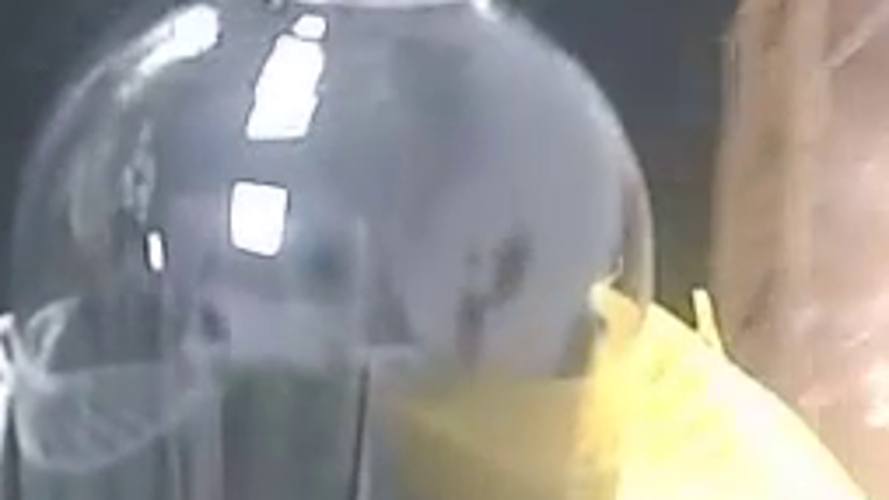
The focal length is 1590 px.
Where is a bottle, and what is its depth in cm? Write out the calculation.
Location: (330, 218)
Edge pixels: (19, 319), (600, 319)
Apparent size = 600 - 19 = 581 px
Physical size ≈ 3.8 cm
Depth = focal length × physical size / apparent size = 1590 × 3.8 / 581 = 10.4 cm
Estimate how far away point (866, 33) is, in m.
0.26
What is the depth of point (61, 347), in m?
0.10
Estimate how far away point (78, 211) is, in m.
0.10
